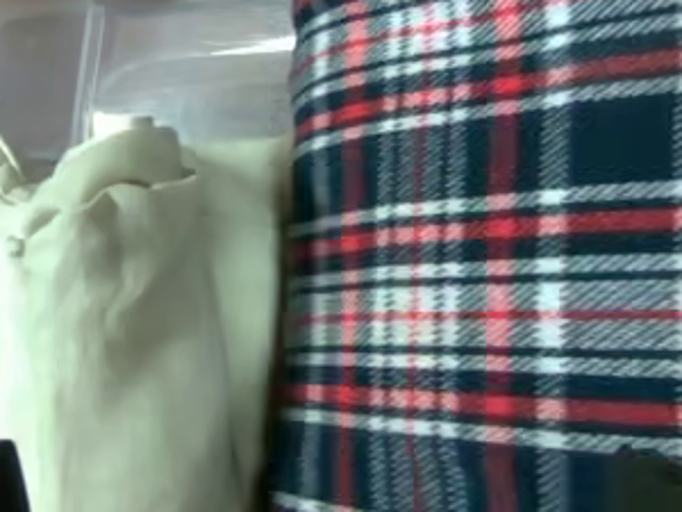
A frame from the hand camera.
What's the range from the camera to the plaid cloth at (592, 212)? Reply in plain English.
The distance between the camera and the plaid cloth at (592, 212) comes out to 15.8 centimetres.
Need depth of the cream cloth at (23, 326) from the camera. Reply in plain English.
The z-distance from the camera to the cream cloth at (23, 326) is 18.3 centimetres.
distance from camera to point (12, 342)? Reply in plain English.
Point (12, 342) is at a depth of 19.2 centimetres.
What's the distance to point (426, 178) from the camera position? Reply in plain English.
Relative to the camera, point (426, 178) sits at a depth of 17.9 centimetres.
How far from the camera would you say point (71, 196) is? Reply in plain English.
Relative to the camera, point (71, 196) sits at a depth of 18.0 centimetres.
